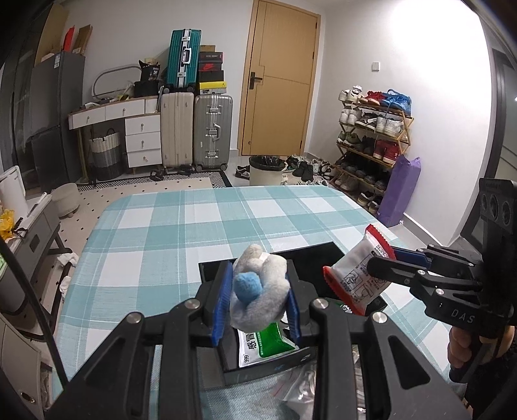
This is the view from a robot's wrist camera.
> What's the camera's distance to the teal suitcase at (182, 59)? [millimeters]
Maybe 1228 millimeters.
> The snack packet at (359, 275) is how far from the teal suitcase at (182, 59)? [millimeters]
Around 1901 millimeters, point to point.
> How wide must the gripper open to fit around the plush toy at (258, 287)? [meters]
Probably around 0.026 meters.
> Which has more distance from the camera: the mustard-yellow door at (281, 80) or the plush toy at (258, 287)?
Probably the mustard-yellow door.
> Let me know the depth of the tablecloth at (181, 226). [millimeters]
It's about 367 millimeters away.
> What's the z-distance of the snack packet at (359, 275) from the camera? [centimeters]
The snack packet at (359, 275) sits about 15.3 centimeters away.
